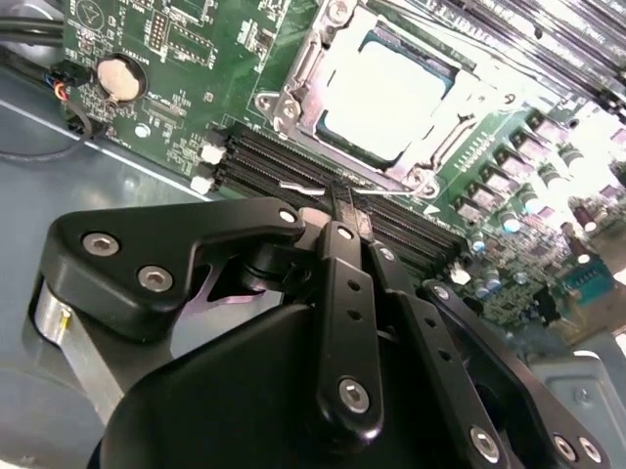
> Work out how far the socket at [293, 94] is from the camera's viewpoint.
I'd say 17.5 centimeters.
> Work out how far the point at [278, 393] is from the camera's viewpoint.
I'd say 6.5 centimeters.
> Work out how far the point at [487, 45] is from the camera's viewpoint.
I'd say 15.4 centimeters.
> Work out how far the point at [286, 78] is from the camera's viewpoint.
I'd say 17.6 centimeters.
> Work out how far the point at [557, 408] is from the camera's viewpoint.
I'd say 8.7 centimeters.
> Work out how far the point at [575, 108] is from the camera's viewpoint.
I'd say 16.6 centimeters.
